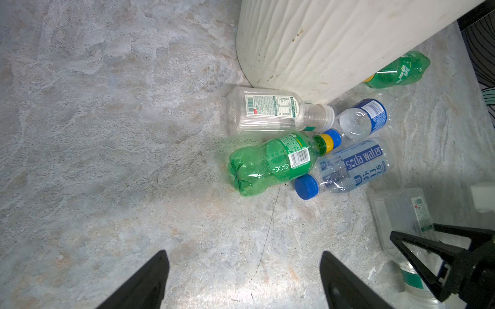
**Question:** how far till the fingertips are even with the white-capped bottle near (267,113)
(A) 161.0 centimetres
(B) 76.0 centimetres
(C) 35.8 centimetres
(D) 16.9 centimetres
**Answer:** (D) 16.9 centimetres

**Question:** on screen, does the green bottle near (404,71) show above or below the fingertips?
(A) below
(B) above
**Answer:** (B) above

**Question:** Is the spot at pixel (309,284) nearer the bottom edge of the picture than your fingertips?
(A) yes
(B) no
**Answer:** (A) yes

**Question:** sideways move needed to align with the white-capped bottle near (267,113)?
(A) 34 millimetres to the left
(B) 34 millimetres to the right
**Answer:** (B) 34 millimetres to the right

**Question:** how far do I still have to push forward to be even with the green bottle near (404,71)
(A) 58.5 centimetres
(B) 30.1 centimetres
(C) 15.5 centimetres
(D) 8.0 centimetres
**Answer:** (B) 30.1 centimetres

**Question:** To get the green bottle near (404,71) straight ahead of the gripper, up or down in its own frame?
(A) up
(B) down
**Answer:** (A) up

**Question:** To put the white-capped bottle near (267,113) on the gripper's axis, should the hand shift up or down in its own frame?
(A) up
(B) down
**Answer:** (A) up

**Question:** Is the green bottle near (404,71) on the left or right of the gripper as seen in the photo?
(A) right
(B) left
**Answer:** (A) right

